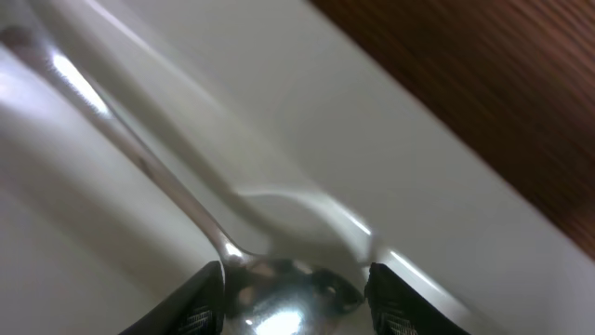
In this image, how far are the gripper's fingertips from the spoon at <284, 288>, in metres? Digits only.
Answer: 0.011
